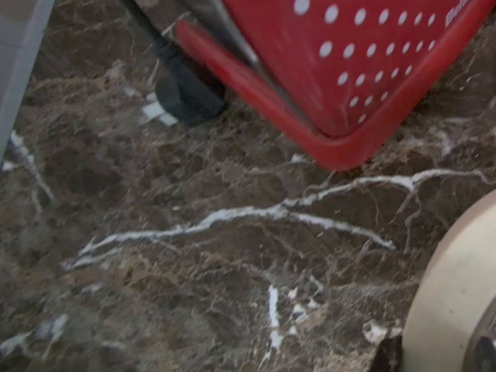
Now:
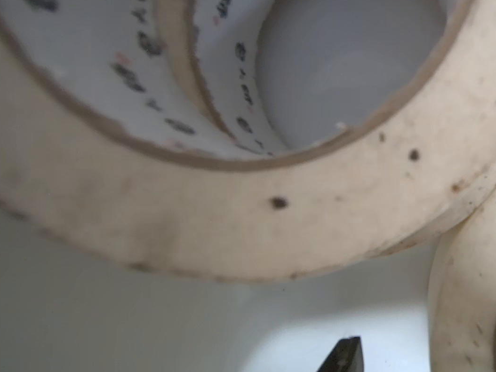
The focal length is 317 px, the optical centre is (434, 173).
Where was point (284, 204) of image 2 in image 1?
out of view
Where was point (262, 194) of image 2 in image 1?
out of view
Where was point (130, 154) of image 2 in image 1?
out of view
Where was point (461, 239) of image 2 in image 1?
out of view
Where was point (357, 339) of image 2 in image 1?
on the gripper
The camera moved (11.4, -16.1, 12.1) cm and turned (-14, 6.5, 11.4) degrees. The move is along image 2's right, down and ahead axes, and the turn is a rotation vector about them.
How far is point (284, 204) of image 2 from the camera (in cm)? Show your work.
Match in image 1: out of view, so can't triangulate
Depth ≈ 5.1 cm
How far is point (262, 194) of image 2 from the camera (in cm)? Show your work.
Match in image 1: out of view, so can't triangulate
Depth ≈ 5.1 cm
